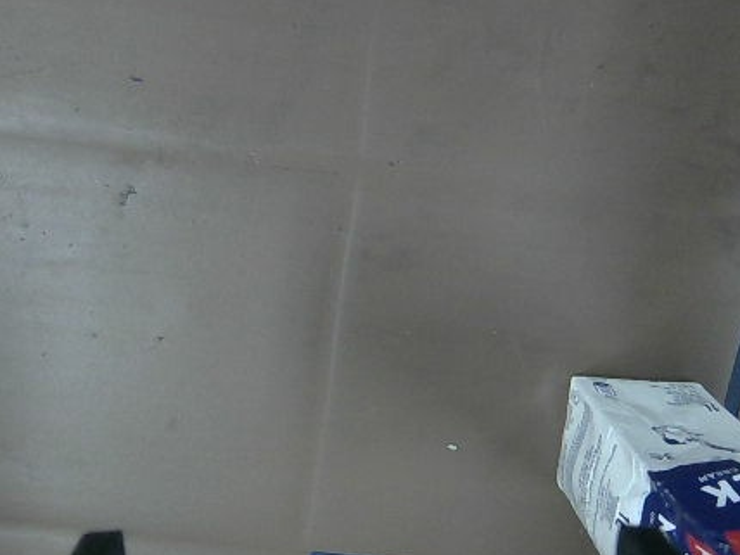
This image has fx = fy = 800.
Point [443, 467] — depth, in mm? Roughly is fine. 479 mm
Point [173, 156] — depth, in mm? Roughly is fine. 419 mm
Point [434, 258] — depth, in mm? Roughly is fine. 446 mm
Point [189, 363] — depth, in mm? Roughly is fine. 450 mm
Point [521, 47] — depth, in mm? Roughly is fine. 419 mm
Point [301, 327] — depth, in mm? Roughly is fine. 450 mm
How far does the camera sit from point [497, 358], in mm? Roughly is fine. 464 mm
